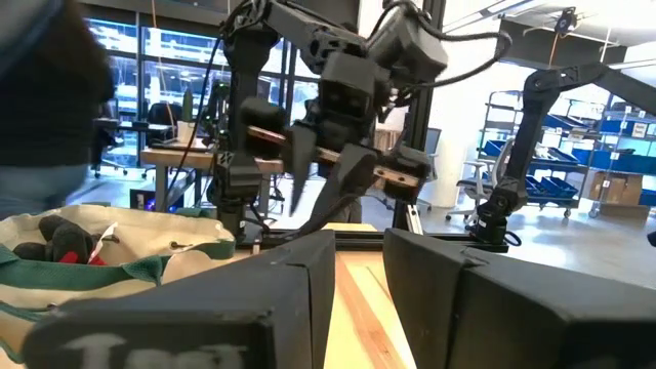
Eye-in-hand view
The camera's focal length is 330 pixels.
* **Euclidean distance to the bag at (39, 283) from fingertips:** 0.280 m.
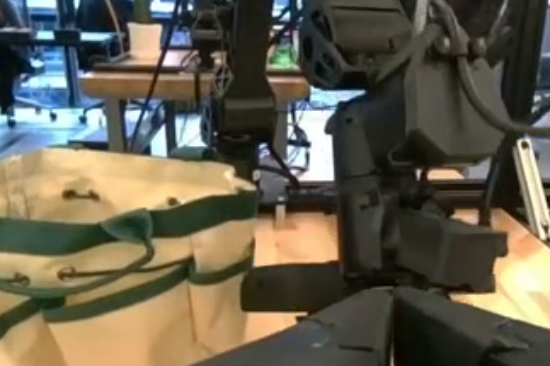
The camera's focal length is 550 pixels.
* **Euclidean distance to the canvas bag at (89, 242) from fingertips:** 0.257 m.
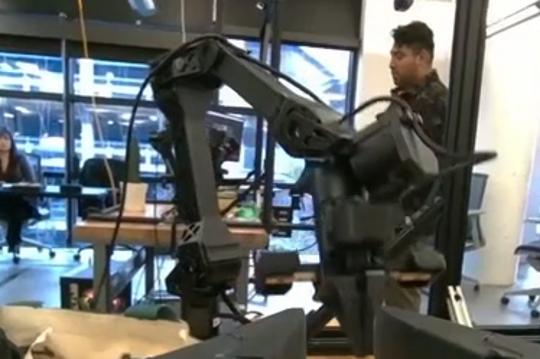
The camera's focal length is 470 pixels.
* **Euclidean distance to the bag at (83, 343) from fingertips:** 0.307 m.
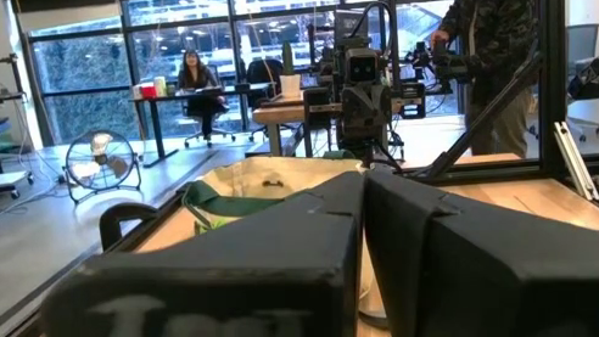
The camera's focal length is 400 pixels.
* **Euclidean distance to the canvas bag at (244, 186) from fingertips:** 0.405 m.
